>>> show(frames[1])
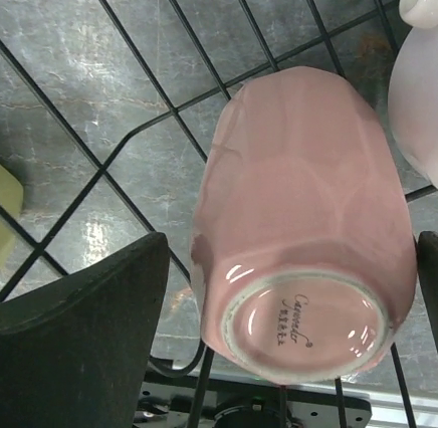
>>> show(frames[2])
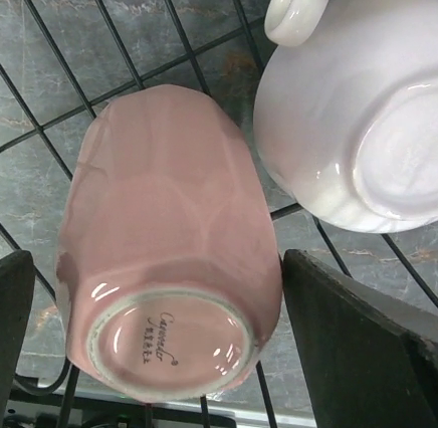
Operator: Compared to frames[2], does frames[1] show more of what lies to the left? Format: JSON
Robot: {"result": "yes"}
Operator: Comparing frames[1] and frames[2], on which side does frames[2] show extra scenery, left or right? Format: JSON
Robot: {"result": "right"}
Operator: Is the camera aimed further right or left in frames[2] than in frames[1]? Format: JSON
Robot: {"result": "right"}
